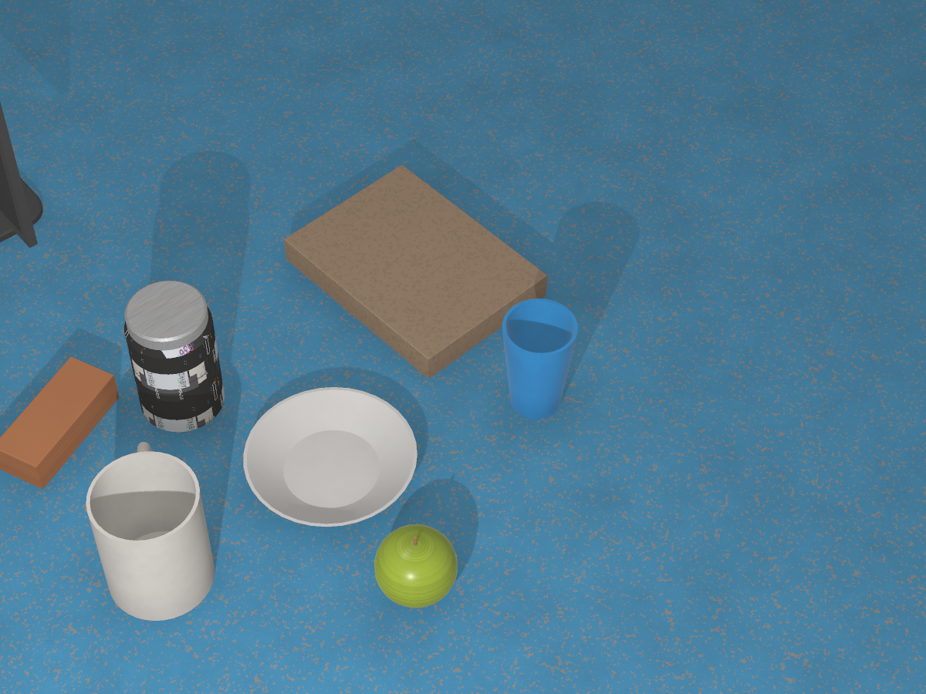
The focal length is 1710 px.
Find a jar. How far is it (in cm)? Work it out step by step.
Location: (174, 355)
Edges: (159, 282), (191, 429)
Size in pixels = √((191 − 159)² + (429 − 282)²) = 150 px
Physical size ≈ 13.7 cm
Distance = focal length × physical size ÷ size in pixels = 1710 × 13.7 ÷ 150 = 156.2 cm
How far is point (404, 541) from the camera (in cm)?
136.7
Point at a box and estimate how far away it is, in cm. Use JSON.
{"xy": [414, 269], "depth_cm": 160.4}
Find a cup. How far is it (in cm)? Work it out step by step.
Location: (535, 370)
Edges: (540, 298), (540, 418)
Size in pixels = 418 − 298 = 120 px
Physical size ≈ 11.0 cm
Distance = focal length × physical size ÷ size in pixels = 1710 × 11.0 ÷ 120 = 156.8 cm
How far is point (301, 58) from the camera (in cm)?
184.3
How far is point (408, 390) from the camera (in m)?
1.547
